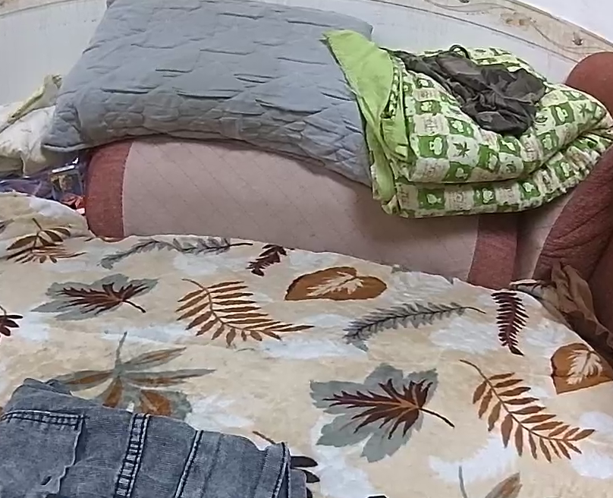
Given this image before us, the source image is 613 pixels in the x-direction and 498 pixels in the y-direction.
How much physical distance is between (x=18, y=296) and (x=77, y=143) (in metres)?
0.367

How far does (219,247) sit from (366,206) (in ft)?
0.837

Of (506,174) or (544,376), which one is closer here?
(544,376)

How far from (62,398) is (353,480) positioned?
245 millimetres

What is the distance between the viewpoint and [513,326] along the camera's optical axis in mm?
672

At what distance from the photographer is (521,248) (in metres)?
0.841

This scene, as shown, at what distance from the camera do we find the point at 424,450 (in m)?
0.397

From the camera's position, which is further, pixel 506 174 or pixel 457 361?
pixel 506 174

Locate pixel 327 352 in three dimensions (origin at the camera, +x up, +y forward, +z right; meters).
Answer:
(-0.115, 0.517, 0.024)

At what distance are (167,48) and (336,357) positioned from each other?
643mm

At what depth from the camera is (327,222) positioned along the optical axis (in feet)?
2.614

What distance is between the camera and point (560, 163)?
735mm

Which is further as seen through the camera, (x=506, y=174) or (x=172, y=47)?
(x=172, y=47)

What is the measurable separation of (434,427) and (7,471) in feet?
1.257

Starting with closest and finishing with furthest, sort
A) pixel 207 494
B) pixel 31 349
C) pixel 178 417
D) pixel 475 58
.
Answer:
pixel 207 494, pixel 178 417, pixel 31 349, pixel 475 58

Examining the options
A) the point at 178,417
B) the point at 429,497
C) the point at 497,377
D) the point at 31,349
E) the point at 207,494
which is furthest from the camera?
the point at 497,377

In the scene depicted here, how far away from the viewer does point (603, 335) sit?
617mm

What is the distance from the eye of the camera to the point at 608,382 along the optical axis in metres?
0.548

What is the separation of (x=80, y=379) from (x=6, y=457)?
16.8cm

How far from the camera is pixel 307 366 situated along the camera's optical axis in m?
0.489

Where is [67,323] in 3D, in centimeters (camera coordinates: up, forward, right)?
(-8.0, 49.6, -28.2)

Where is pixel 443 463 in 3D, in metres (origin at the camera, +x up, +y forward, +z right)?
(-0.186, 0.384, 0.133)

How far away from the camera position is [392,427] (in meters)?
0.421
